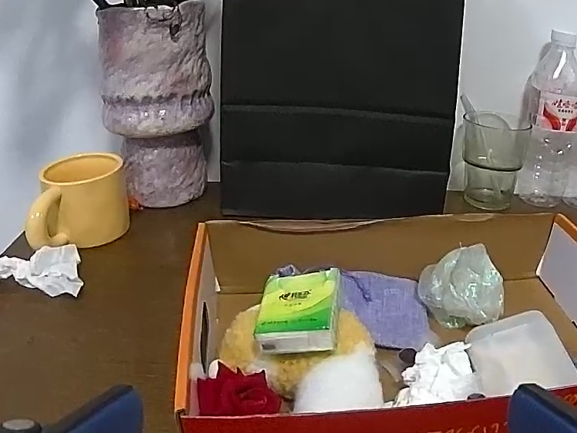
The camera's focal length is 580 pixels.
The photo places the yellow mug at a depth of 556 millimeters.
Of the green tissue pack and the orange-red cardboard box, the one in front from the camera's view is the green tissue pack.
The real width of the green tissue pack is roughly 51 millimeters.
